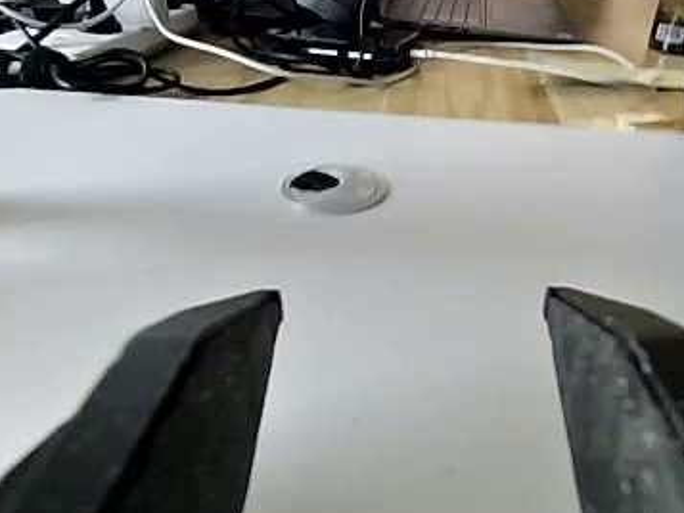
Find the distance between the surface at column 232, row 39 and the camera. (in m) Leave out the unit.
0.609
Please tell me the depth of the surface at column 129, row 389 as seen from the camera. (in m) Leave out the unit.
0.067
What is the depth value of the surface at column 568, row 79? (in m) Leave out the unit.
0.520
Roughly how far is the surface at column 140, row 378 from the surface at column 175, row 29 in the actual scene? (in m) Leave out the unit.
0.593
